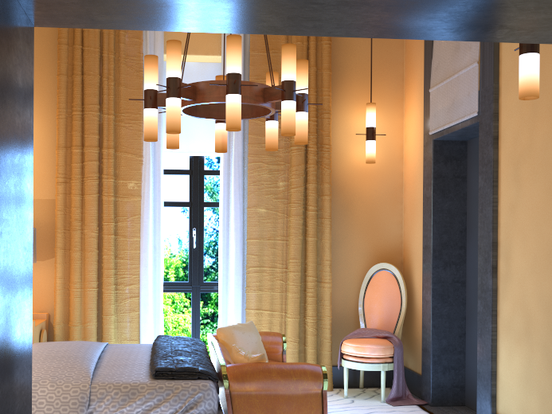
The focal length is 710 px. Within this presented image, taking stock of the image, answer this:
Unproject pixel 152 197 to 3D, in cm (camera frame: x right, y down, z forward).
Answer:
(-109, -8, 619)

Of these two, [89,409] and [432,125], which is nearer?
[89,409]

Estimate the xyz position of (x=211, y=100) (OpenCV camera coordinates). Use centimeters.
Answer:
(-38, -63, 421)

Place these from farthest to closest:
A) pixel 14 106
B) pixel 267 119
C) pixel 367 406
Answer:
pixel 367 406 > pixel 267 119 > pixel 14 106

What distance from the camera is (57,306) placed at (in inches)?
233

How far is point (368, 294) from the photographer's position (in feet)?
20.9

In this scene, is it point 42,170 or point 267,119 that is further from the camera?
point 42,170

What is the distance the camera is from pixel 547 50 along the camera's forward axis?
4.22m

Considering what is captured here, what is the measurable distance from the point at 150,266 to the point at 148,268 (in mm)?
43

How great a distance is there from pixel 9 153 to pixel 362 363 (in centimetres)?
417

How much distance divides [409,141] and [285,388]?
3.19 m

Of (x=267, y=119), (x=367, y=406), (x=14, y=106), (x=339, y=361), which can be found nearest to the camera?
(x=14, y=106)

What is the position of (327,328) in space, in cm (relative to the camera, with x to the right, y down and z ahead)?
(46, 108, 625)

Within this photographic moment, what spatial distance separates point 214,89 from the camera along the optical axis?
421 centimetres

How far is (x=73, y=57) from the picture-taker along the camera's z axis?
6.06 m

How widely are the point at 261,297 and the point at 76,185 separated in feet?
6.19

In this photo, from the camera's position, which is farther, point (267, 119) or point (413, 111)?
point (413, 111)

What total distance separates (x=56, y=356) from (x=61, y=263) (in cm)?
185

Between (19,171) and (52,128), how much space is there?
4026mm

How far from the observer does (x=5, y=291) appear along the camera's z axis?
2.14 metres

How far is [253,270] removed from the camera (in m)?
6.24

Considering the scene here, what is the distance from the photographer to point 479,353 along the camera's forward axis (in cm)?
487

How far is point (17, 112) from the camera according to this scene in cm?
233
